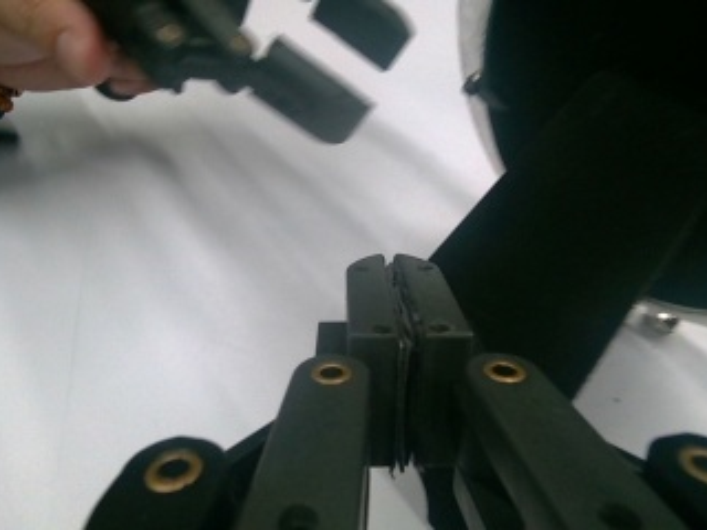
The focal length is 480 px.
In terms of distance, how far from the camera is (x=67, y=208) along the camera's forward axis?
234mm

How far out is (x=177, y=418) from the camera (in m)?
0.167

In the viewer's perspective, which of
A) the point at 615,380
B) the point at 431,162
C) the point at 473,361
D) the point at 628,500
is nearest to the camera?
the point at 628,500

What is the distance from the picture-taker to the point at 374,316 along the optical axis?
0.079 m

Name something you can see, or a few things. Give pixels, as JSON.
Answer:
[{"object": "leg", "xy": [568, 252]}]

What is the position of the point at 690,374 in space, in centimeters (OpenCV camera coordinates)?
(12.7, 4.1, 18.1)

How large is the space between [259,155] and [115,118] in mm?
97

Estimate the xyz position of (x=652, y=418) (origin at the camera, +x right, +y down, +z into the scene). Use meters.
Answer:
(0.106, 0.054, 0.169)

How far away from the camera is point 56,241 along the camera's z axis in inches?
8.62

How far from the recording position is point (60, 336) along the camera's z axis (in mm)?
186

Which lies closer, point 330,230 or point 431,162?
point 330,230

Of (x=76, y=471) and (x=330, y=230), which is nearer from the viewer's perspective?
(x=76, y=471)

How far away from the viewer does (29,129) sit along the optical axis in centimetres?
27.6

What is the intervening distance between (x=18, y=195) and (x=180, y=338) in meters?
0.130

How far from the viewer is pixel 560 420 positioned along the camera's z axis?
0.058 meters

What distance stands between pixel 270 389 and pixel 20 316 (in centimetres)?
10.9

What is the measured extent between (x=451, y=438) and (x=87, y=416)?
0.143 m

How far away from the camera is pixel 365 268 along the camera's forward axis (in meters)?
0.097
